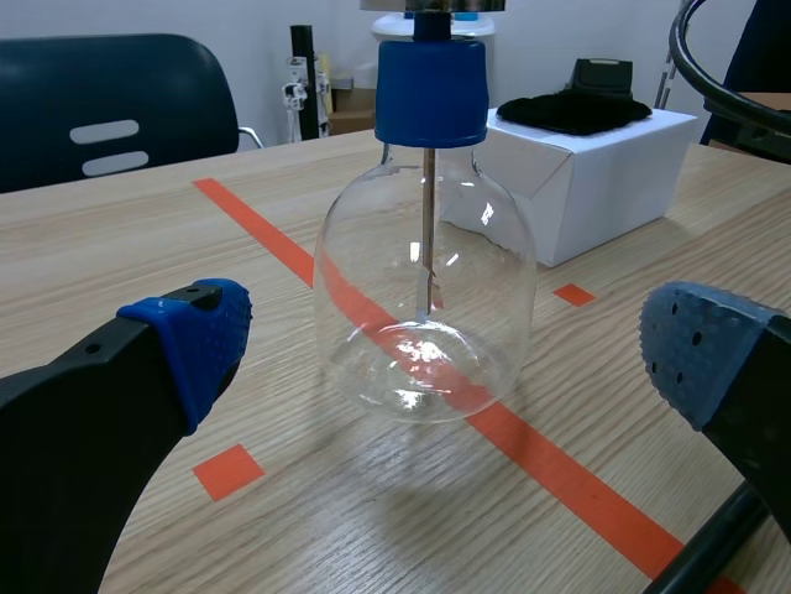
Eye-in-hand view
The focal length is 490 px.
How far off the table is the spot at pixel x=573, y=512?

Approximately 0 mm

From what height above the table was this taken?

Approximately 154 mm

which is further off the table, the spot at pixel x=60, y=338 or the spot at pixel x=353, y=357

The spot at pixel x=353, y=357

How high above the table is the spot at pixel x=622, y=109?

Approximately 84 mm

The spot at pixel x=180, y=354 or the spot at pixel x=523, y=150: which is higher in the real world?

The spot at pixel x=180, y=354

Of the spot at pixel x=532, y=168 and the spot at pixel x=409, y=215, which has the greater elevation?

The spot at pixel x=409, y=215

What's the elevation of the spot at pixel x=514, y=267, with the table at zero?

Approximately 68 mm

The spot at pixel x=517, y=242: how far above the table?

Approximately 75 mm

